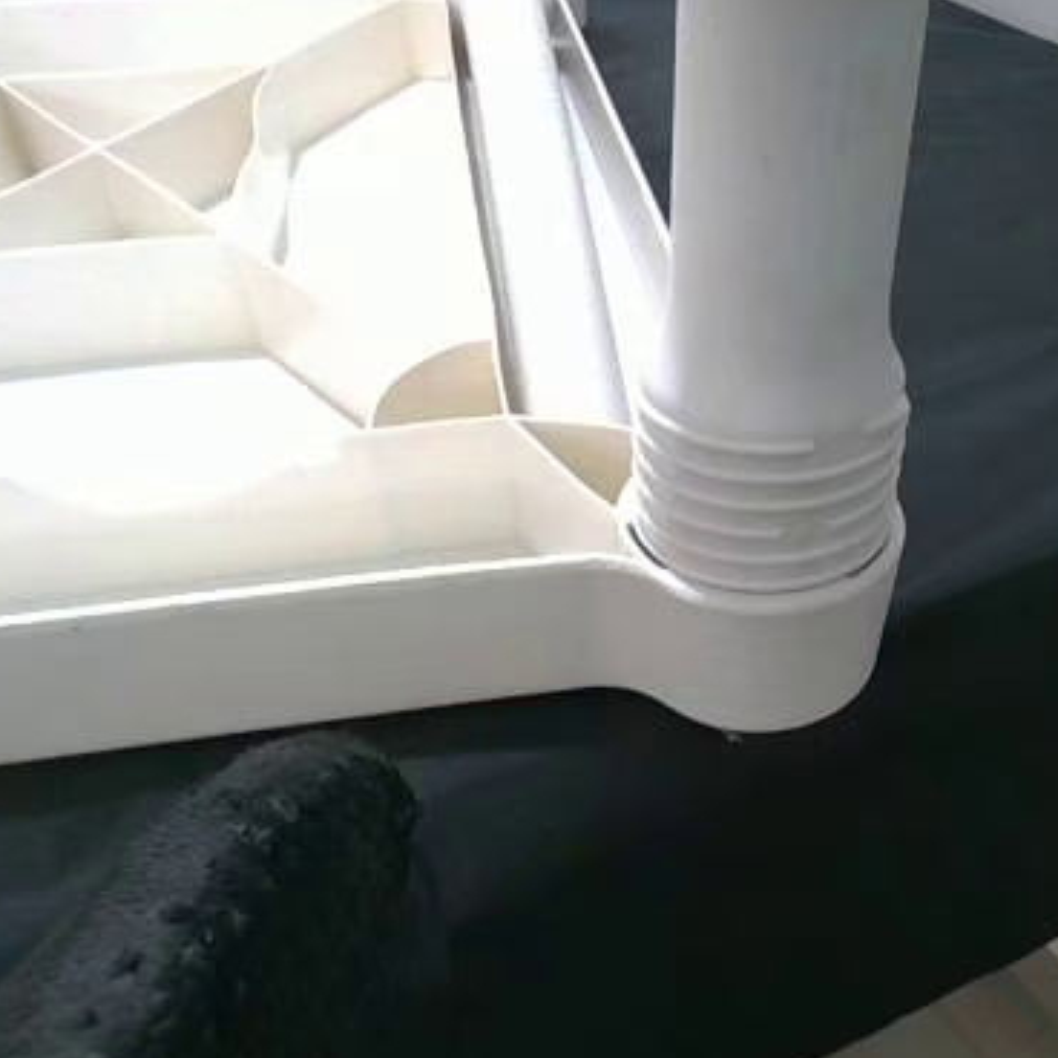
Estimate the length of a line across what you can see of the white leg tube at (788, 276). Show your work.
Physical span ~ 3.5 cm
Opposite edges: (673, 266), (891, 286)
Apparent span = sqrt((891 - 673)**2 + (286 - 266)**2) = 219 px
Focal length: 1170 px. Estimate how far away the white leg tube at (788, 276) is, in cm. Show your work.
Depth = focal length * physical span / apparent span = 1170 * 3.5 / 219 = 18.7 cm
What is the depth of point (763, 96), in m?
0.16
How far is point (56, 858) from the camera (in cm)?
20.4
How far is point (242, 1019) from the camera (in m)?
0.07
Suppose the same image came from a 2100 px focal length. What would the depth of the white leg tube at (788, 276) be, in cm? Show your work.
Depth = focal length * physical span / apparent span = 2100 * 3.5 / 219 = 33.6 cm
